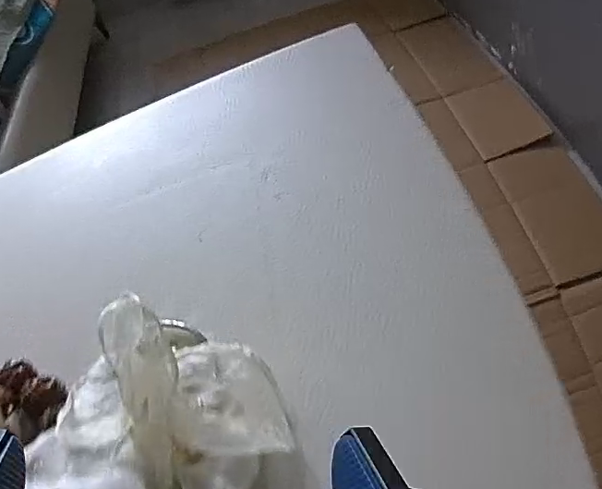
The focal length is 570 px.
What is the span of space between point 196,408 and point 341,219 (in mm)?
88

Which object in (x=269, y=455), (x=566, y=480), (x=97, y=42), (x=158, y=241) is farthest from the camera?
(x=97, y=42)

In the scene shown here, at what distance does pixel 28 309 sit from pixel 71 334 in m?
0.03

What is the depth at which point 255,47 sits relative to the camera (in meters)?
1.24

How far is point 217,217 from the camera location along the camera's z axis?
0.23 meters

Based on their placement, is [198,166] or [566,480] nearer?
[566,480]

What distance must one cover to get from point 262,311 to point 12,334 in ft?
0.38

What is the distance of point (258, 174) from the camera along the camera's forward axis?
241 mm

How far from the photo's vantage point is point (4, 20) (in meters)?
0.85

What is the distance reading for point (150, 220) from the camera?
244mm

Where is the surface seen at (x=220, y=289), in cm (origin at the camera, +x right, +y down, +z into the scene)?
(-2.9, 1.6, 20.5)

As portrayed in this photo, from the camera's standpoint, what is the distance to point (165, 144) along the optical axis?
277 millimetres

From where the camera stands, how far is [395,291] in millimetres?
181

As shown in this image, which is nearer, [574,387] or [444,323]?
[444,323]

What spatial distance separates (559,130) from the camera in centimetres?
81.6

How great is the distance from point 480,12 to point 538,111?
0.23m

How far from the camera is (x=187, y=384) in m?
0.17

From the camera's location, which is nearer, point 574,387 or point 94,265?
point 94,265

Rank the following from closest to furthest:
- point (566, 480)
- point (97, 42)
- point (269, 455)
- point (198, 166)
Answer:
point (566, 480), point (269, 455), point (198, 166), point (97, 42)

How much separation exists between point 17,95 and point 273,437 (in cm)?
87.4

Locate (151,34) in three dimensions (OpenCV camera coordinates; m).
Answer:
(-0.389, -0.589, 1.469)

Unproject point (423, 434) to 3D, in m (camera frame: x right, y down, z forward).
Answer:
(0.035, 0.051, 0.148)

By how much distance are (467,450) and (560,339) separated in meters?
0.54
